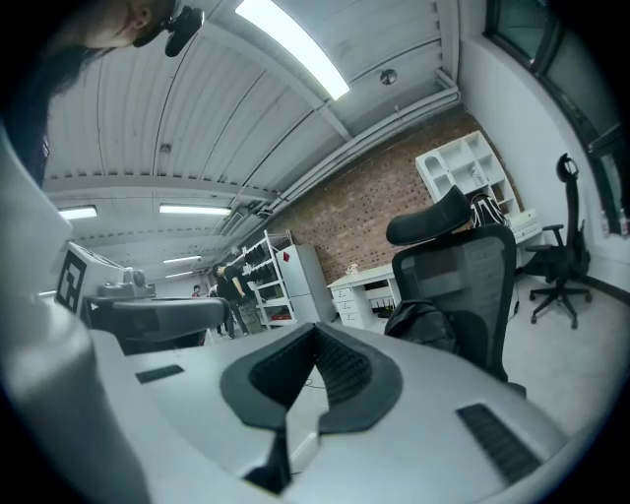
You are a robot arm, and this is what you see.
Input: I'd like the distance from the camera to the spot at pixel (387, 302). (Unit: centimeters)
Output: Maybe 204.2 cm.
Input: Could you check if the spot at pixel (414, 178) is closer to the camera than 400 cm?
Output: Yep
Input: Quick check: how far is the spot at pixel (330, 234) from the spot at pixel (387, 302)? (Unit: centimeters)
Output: About 145.4 cm.
